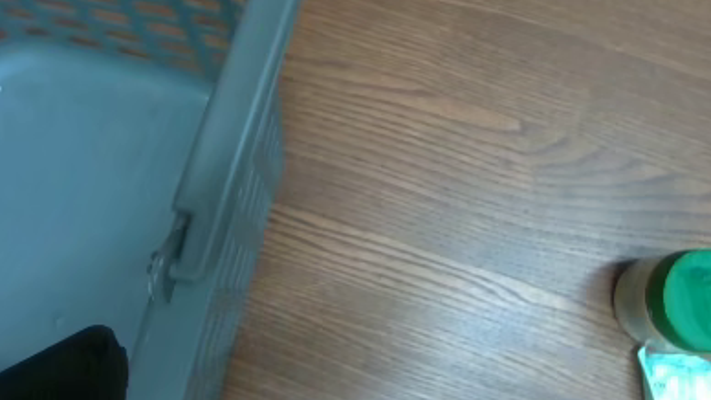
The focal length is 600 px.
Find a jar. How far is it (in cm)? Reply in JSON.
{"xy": [686, 294], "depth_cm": 37.5}
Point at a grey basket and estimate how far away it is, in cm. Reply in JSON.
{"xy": [132, 32], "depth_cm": 39.1}
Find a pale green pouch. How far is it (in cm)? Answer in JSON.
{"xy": [693, 389], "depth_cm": 42.1}
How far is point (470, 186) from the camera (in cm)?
46.6
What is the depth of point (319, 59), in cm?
47.9
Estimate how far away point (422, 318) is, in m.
0.436
